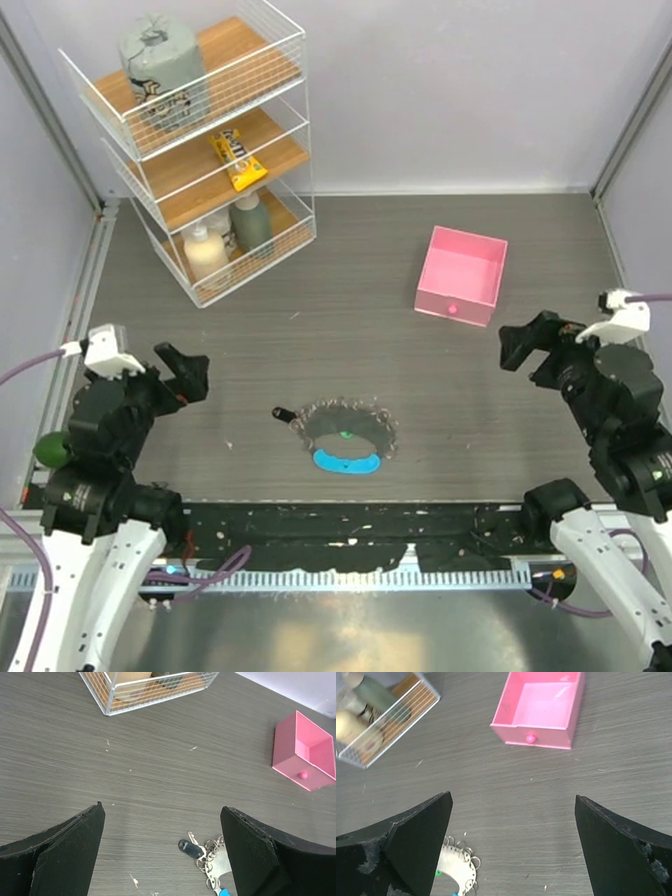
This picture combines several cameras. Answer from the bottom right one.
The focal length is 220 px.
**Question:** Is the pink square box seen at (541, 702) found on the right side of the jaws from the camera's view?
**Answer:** yes

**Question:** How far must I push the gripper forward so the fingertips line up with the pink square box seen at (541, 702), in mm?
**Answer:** Roughly 360 millimeters ahead of the tips.

